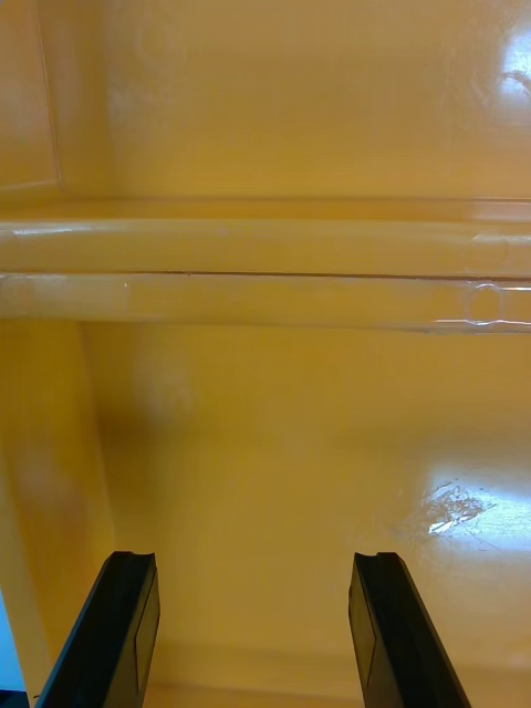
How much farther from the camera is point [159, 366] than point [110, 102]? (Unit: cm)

3.9 centimetres

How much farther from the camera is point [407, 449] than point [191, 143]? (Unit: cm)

4.1 centimetres

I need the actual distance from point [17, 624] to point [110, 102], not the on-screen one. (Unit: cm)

22.1 centimetres

